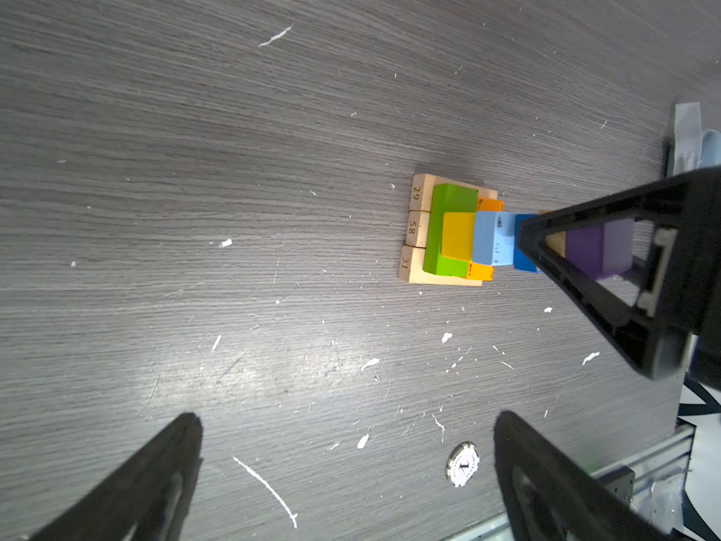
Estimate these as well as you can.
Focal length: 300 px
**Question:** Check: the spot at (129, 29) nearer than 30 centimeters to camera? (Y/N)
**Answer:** Y

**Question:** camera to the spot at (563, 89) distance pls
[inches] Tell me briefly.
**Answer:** The spot at (563, 89) sits 11.5 inches from the camera.

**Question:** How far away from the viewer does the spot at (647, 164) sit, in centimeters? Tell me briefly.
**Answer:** In camera coordinates, the spot at (647, 164) has a depth of 37.8 centimeters.

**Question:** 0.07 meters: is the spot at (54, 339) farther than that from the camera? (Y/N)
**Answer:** Y

